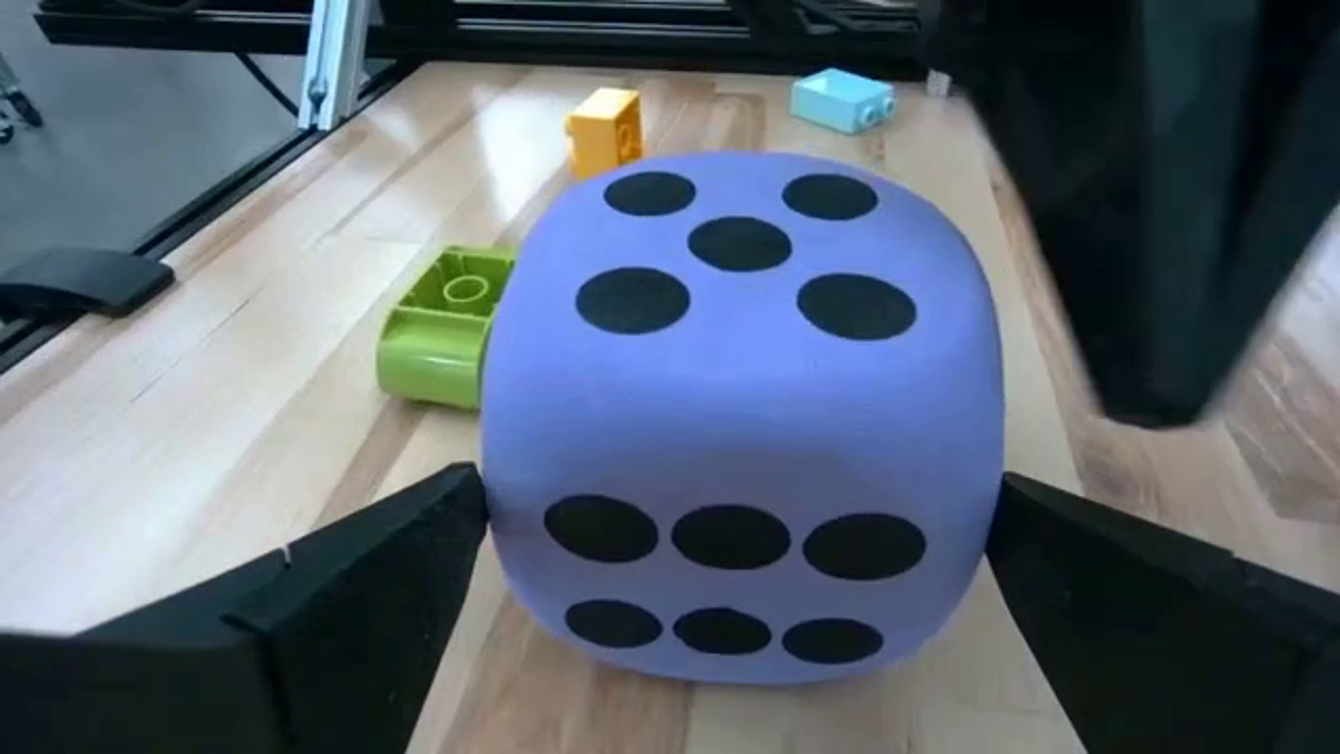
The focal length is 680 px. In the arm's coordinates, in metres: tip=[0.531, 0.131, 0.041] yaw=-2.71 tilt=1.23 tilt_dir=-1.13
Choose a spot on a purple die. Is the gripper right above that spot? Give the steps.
Purple die: pixel (738, 409)
Going straight down, the gripper lands at: (737, 495)
Offset right in the picture ≈ -0.002 m
Offset up in the picture ≈ -0.007 m (as if seen from straight overhead; perspective puts the point's pixel above the landing spot)
Picture right, in the arm's axes = (cos(yaw), sin(yaw)) = (cos(-2.71), sin(-2.71)) = (-0.908, -0.418)
Picture up, in the arm's axes = (-sin(yaw), cos(yaw)) = (0.418, -0.908)
Move = offset right × picture right + offset up × picture up = -0.002 × (-0.908, -0.418) + (-0.007) × (0.418, -0.908) = (-0.001, 0.007) m
New position = tip + move = (0.531, 0.131) + (-0.001, 0.007) = (0.530, 0.138) m
Length of the move = √((-0.001)² + 0.007²) = 0.007 m
Lined up (within 0.02 m)? 0.007 < 0.02, so yes
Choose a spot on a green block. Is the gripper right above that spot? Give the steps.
Green block: pixel (447, 325)
Going straight down, the gripper lands at: (737, 495)
Offset right in the picture ≈ -0.075 m
Offset up in the picture ≈ 0.085 m
Picture right, in the arm's axes = (cos(yaw), sin(yaw)) = (cos(-2.71), sin(-2.71)) = (-0.908, -0.418)
Picture up, in the arm's axes = (-sin(yaw), cos(yaw)) = (0.418, -0.908)
Move = offset right × picture right + offset up × picture up = -0.075 × (-0.908, -0.418) + 0.085 × (0.418, -0.908) = (0.104, -0.046) m
New position = tip + move = (0.531, 0.131) + (0.104, -0.046) = (0.635, 0.085) m
Length of the move = √(0.104² + (-0.046)²) = 0.114 m
Lined up (within 0.02 m)? 0.114 ≥ 0.02, so no
